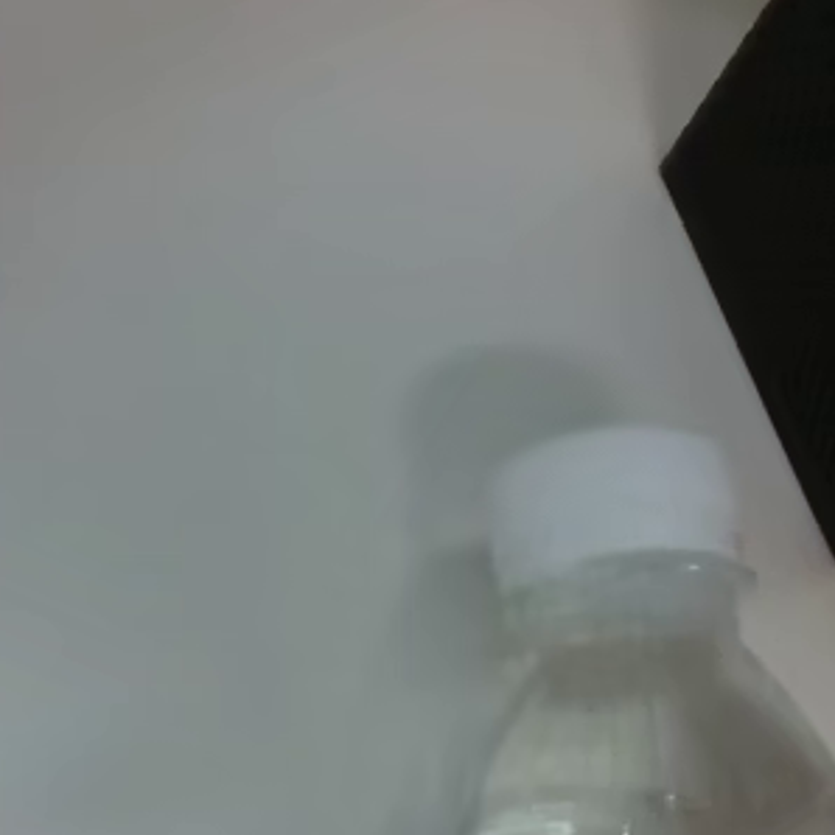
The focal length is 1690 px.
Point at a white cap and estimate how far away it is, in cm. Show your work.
Pixel: (603, 491)
Endpoints: (494, 519), (732, 485)
Size in the image = sqrt((732 - 494)^2 + (519 - 485)^2) = 240 px
Actual size: about 3.1 cm
Depth = focal length * actual size / size in the image = 1690 * 3.1 / 240 = 21.8 cm
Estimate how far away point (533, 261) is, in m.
0.260
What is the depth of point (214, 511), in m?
0.241
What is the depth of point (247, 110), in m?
0.259
